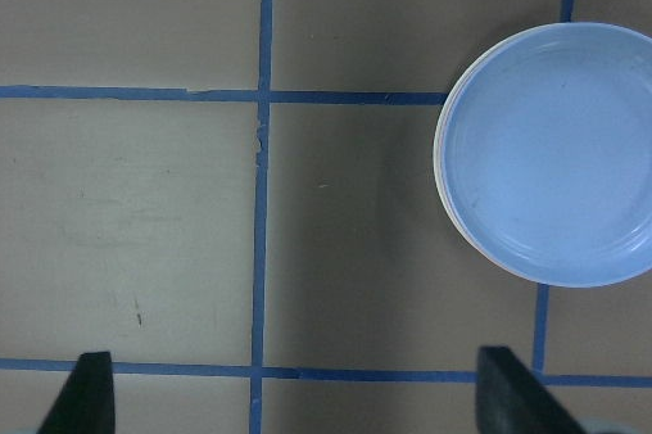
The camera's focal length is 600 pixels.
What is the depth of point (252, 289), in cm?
52.1
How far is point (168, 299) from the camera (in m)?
0.525
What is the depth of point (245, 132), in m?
0.502
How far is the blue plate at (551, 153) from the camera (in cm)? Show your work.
Real size ≈ 20.5 cm
Edges: (542, 26), (542, 283)
Apparent size = 283 − 26 = 257 px
Distance = focal length × real size ÷ apparent size = 600 × 20.5 ÷ 257 = 47.9 cm
